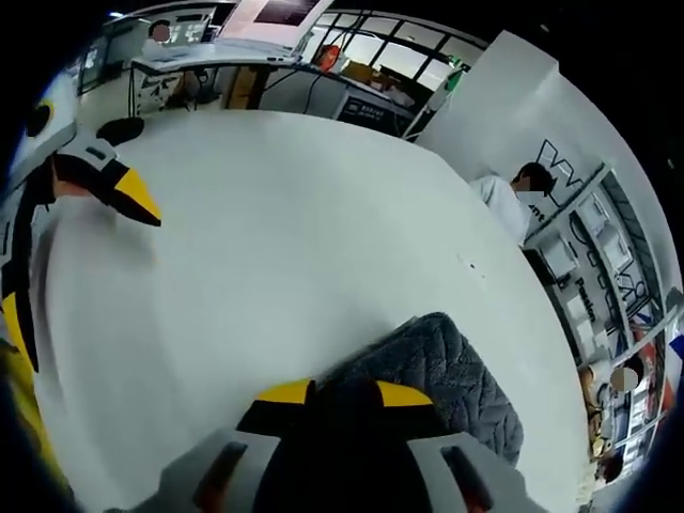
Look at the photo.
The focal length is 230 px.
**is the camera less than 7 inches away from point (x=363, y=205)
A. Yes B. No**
B

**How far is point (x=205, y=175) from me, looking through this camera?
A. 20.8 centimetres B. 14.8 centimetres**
A

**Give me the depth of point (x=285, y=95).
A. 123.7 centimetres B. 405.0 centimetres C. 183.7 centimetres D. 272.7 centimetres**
A

